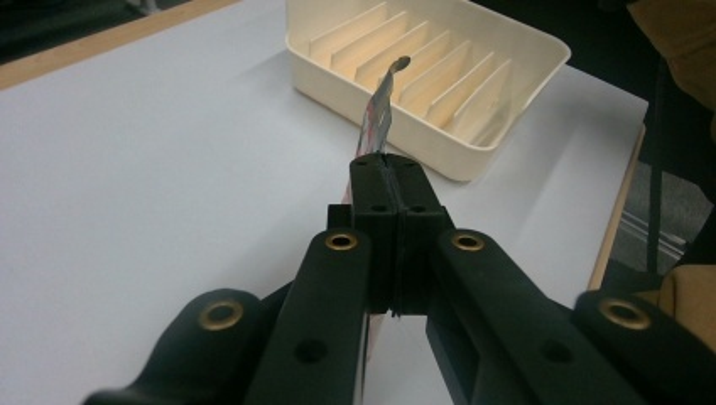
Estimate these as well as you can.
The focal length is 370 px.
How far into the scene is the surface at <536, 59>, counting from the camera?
The z-distance from the camera to the surface at <536, 59> is 34.1 centimetres.

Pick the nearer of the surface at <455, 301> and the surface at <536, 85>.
Looking at the surface at <455, 301> and the surface at <536, 85>, the camera sits closer to the surface at <455, 301>.

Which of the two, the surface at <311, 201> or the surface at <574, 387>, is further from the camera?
Of the surface at <311, 201> and the surface at <574, 387>, the one farther from the camera is the surface at <311, 201>.

